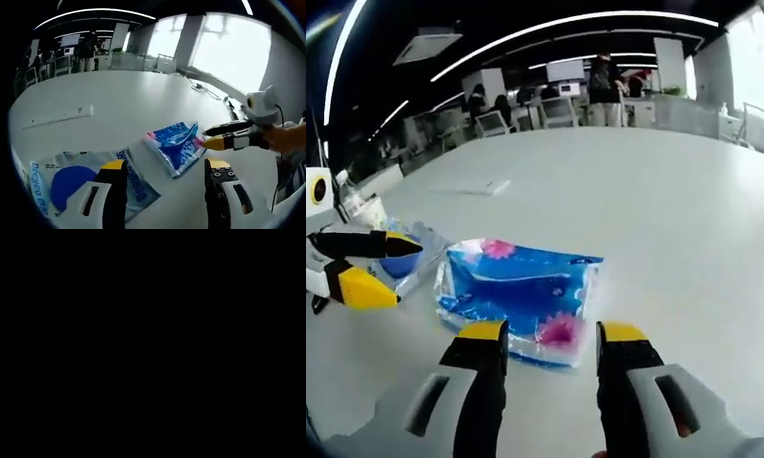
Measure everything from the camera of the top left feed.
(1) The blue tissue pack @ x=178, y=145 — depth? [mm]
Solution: 180 mm from the camera.
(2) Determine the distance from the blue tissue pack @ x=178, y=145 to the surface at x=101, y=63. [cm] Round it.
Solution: They're about 281 cm apart.
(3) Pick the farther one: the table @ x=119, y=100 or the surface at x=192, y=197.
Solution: That would be the table @ x=119, y=100.
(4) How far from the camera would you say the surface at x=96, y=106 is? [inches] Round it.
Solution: Maybe 10 in.
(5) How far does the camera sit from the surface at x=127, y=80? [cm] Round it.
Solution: That's 50 cm.
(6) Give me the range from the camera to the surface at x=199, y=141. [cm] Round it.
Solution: Approximately 23 cm.
